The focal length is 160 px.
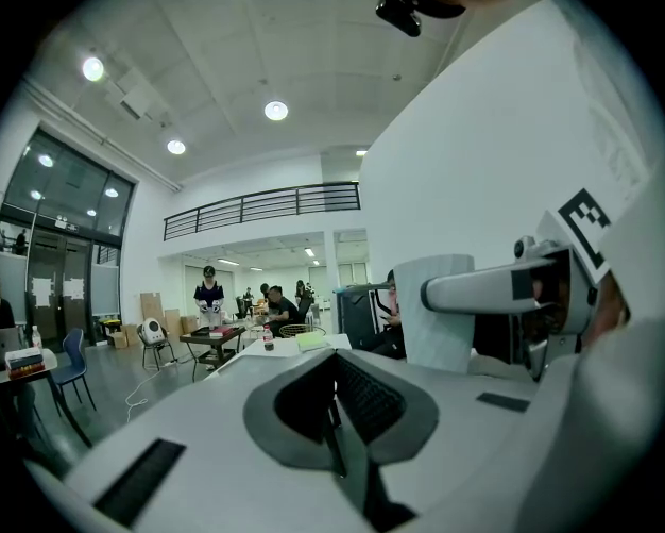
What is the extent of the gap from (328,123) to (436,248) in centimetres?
450.1

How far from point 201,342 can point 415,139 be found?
3.183 metres

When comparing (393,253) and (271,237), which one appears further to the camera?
(271,237)

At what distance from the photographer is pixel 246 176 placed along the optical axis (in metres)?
4.082

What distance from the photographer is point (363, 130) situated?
3.708m

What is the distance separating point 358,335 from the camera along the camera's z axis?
1789 mm

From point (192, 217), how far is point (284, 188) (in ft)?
9.979

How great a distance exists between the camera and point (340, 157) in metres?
5.094

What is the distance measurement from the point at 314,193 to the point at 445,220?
3360 mm

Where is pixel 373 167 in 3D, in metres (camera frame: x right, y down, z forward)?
(0.763, -1.856, 2.695)

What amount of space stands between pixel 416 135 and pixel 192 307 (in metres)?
7.964

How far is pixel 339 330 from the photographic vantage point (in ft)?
9.222

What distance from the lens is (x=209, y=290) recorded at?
218.8cm

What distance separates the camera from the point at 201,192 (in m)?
4.032

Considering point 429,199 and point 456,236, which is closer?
point 456,236

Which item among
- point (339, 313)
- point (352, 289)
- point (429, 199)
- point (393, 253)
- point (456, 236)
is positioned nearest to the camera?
point (456, 236)

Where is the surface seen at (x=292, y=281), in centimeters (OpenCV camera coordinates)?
(-198.6, 73.9, 783.5)

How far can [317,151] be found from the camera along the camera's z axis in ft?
13.434

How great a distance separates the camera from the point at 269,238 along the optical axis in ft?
12.307

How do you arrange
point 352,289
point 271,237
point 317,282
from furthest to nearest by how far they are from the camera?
point 317,282 > point 271,237 > point 352,289

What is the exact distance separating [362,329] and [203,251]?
16.561ft

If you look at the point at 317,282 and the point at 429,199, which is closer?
the point at 429,199

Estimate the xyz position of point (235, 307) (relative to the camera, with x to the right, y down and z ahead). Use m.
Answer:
(-1.284, 0.544, 1.894)
